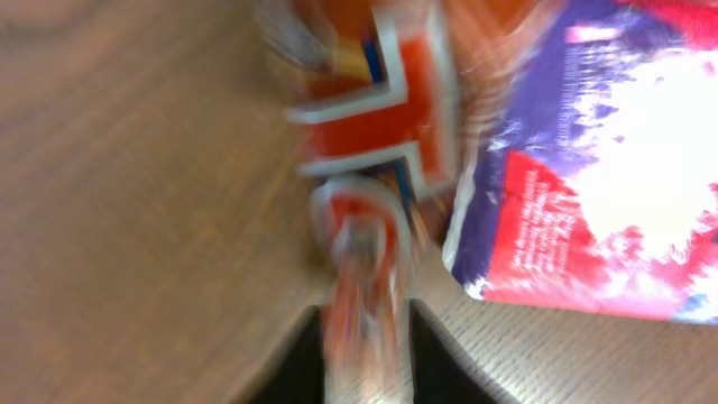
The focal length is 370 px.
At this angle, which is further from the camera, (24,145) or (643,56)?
(24,145)

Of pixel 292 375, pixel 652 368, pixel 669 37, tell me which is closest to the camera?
pixel 292 375

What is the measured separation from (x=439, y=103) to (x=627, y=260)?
0.103m

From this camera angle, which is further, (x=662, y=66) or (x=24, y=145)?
(x=24, y=145)

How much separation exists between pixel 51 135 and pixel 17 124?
2.0 cm

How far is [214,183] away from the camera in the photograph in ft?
0.659

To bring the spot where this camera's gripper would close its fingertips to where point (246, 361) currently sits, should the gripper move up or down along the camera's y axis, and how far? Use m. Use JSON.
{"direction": "down", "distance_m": 0.058}

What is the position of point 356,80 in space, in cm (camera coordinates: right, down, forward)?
(0.0, -6.0, 18.1)

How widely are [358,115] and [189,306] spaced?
144mm

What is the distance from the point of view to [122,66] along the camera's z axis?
0.197 metres

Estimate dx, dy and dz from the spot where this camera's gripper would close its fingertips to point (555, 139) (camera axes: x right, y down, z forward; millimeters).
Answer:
(77, -58, 44)

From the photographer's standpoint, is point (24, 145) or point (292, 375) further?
point (24, 145)

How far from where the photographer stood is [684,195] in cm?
13.5

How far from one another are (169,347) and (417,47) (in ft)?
0.702

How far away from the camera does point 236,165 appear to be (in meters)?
0.199

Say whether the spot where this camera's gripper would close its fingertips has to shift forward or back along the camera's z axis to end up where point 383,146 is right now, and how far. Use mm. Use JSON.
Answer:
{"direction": "forward", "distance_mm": 81}

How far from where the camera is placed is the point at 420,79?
176mm

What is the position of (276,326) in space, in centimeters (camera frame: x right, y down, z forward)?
(-4.5, 7.1, 20.7)

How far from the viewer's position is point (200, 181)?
0.201m

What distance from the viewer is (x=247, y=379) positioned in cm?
21.0

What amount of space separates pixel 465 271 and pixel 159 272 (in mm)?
167

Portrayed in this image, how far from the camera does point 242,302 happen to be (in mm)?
206

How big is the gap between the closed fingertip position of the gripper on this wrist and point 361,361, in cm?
12.3

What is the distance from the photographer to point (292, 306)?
205 millimetres

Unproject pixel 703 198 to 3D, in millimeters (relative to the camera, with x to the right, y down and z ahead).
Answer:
(130, -1, 134)

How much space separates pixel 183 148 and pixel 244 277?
0.079 meters

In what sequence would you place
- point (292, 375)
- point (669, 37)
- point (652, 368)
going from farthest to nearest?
point (652, 368), point (669, 37), point (292, 375)
